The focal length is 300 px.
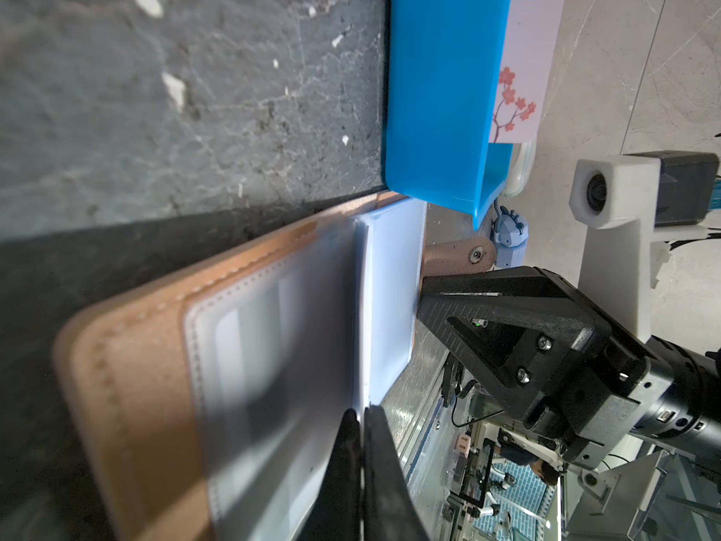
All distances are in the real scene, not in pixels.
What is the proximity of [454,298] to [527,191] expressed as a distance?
56.7 centimetres

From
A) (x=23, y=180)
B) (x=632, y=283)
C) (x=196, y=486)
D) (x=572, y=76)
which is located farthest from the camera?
(x=572, y=76)

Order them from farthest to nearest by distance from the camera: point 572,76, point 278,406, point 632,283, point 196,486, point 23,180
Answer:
1. point 572,76
2. point 632,283
3. point 278,406
4. point 196,486
5. point 23,180

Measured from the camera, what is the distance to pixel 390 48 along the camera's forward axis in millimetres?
105

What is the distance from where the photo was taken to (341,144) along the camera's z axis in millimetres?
97

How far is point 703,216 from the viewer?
13.5cm

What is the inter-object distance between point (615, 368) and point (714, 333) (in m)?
0.651

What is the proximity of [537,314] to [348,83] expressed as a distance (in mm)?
132

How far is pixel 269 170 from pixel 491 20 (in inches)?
2.90

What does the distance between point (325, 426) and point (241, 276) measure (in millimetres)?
73

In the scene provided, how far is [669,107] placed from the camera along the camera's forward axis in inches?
18.85

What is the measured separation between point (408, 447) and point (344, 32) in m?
0.290

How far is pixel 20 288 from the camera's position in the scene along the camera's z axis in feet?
0.136

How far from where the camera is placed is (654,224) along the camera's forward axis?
14.0cm

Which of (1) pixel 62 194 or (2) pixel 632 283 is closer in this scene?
(1) pixel 62 194

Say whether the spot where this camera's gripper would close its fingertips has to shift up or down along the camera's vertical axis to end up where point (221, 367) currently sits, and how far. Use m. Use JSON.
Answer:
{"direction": "up", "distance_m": 0.027}

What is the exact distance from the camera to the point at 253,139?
0.222ft

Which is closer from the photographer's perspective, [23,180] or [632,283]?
[23,180]

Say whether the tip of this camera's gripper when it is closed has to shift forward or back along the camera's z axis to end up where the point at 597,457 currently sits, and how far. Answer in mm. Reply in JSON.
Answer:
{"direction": "forward", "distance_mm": 52}

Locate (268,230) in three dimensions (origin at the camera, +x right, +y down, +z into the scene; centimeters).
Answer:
(-2.4, -1.0, 7.8)

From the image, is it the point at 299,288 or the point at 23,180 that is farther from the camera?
the point at 299,288

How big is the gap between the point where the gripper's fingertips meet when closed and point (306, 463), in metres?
0.028

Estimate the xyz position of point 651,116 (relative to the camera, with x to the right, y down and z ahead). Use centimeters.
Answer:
(49.0, -24.2, 49.3)

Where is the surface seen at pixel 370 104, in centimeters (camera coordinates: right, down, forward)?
(0.4, -5.6, 10.7)

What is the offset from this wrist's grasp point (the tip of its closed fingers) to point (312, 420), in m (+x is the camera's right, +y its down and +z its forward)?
(-0.018, 0.001, 0.009)

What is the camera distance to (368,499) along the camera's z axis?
68 millimetres

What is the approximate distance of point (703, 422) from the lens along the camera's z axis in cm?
16.0
